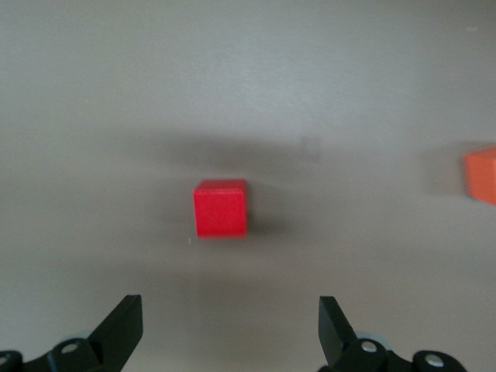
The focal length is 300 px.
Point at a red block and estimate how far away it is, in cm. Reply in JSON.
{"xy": [219, 199], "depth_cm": 28.4}
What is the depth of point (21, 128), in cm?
32.6
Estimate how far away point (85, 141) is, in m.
0.328
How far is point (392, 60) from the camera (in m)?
0.296
